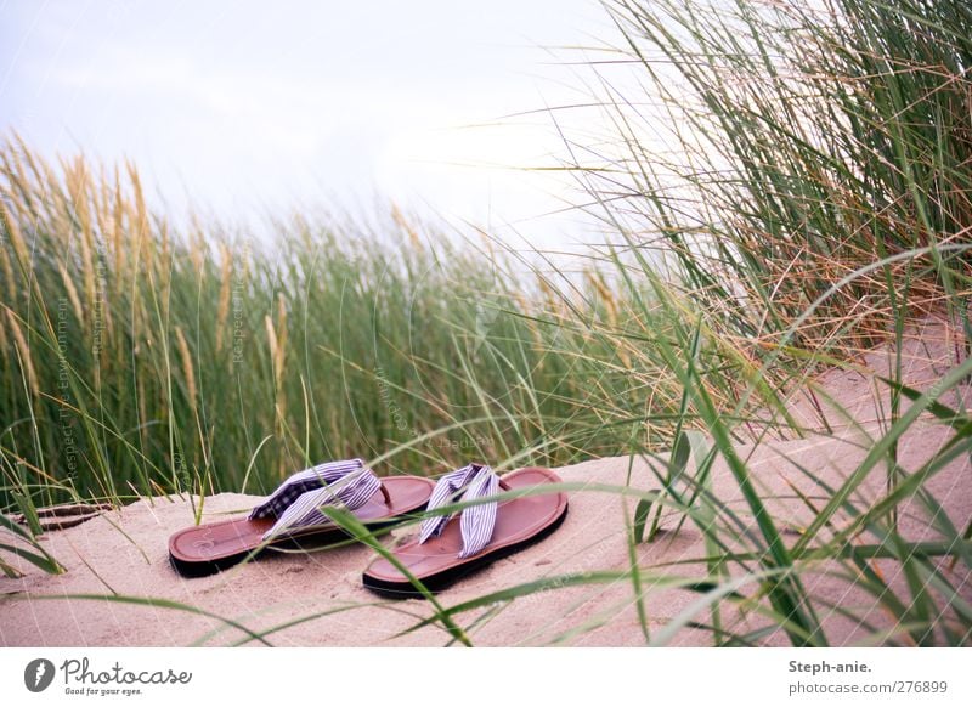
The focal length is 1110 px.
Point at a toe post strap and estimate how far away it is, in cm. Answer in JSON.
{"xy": [318, 495], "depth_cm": 90.7}
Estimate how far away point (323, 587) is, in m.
0.883
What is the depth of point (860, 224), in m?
1.003
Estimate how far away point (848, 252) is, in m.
1.017
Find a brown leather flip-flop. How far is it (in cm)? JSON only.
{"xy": [315, 524], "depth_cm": 91.5}
